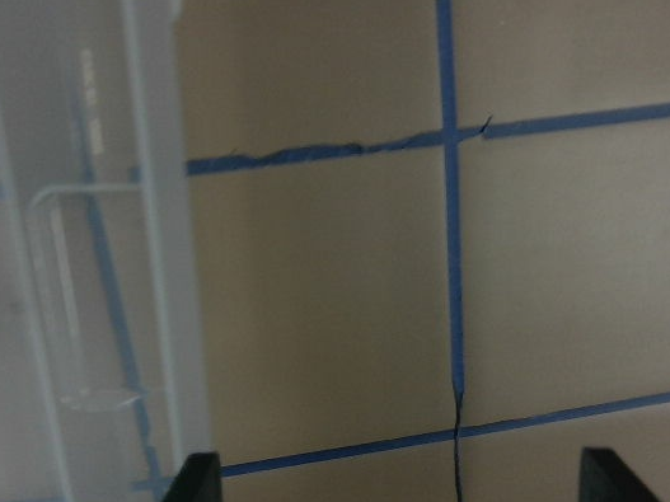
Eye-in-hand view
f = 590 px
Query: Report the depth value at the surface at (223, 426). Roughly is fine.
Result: 0.45 metres
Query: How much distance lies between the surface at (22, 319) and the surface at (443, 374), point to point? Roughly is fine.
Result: 0.30 metres
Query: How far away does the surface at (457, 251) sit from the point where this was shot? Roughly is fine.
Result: 0.42 metres
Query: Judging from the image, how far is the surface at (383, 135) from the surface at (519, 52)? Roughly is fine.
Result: 0.10 metres
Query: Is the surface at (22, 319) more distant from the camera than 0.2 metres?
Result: yep
